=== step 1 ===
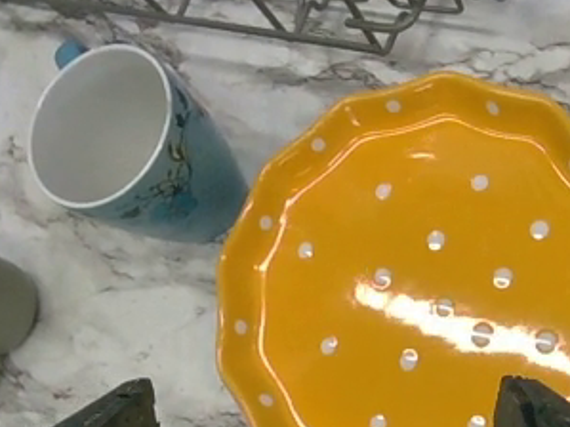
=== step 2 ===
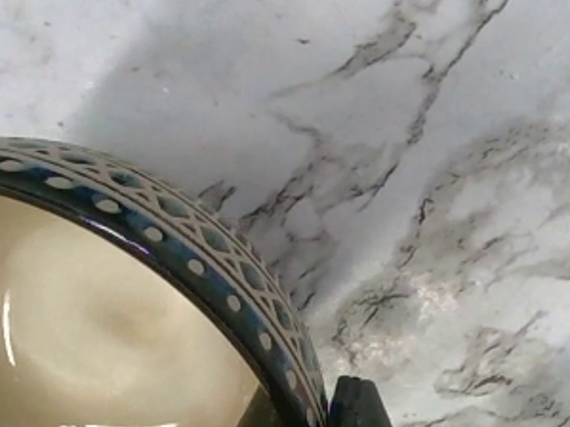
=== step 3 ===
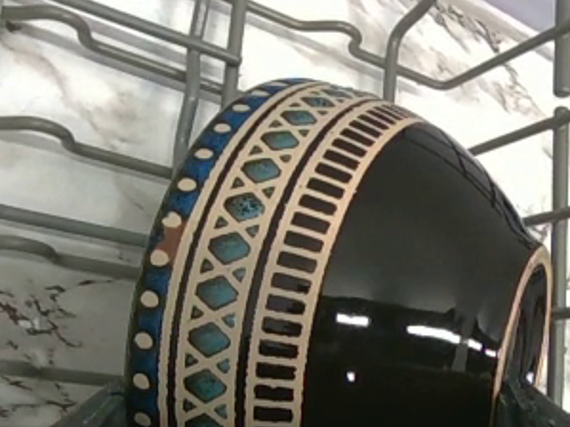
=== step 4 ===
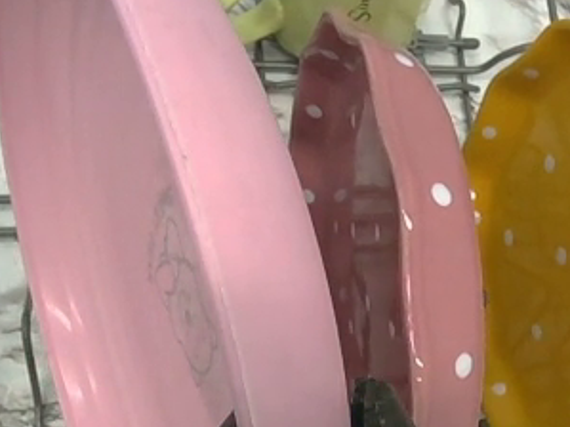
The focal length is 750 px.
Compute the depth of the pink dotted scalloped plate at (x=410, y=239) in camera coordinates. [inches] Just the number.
7.2
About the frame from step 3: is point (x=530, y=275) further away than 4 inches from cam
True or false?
True
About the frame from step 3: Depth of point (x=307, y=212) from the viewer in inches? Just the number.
5.0
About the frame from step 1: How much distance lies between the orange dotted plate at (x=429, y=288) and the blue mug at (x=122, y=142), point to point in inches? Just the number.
7.3
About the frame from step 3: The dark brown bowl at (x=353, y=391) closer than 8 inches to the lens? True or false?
True
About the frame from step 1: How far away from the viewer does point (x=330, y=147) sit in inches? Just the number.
14.7
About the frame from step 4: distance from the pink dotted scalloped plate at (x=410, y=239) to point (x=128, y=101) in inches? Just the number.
3.3
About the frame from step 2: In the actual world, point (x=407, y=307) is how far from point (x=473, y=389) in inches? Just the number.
1.2
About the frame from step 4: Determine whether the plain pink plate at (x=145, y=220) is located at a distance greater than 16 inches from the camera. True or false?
False
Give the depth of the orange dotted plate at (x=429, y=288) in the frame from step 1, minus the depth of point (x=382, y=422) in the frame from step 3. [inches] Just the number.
8.1
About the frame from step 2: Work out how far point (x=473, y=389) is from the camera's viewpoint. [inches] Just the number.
7.9
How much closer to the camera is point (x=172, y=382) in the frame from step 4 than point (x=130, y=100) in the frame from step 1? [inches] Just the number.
7.1
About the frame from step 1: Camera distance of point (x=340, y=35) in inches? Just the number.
17.8
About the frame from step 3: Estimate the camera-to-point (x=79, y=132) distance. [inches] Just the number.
8.2
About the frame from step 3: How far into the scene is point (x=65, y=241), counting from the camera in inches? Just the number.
7.9
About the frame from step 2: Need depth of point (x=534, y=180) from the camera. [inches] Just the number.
7.2
